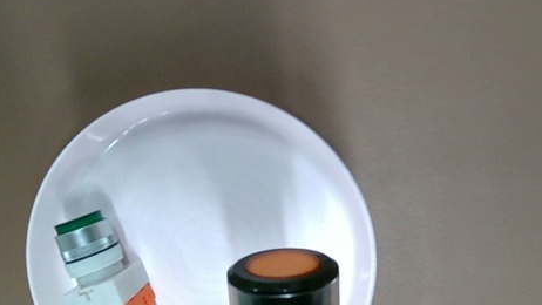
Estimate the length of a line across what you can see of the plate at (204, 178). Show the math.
Actual size ≈ 17.9 cm
Edges: (28, 279), (355, 183)
Size in the image = √((355 − 28)² + (279 − 183)²) = 341 px
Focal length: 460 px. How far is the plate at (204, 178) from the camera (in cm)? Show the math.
Distance = focal length × actual size / size in the image = 460 × 17.9 / 341 = 24.1 cm
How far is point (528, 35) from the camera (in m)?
0.250
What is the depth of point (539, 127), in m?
0.256
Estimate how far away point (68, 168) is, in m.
0.234
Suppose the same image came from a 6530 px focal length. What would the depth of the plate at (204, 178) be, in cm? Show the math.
Distance = focal length × actual size / size in the image = 6530 × 17.9 / 341 = 342.8 cm
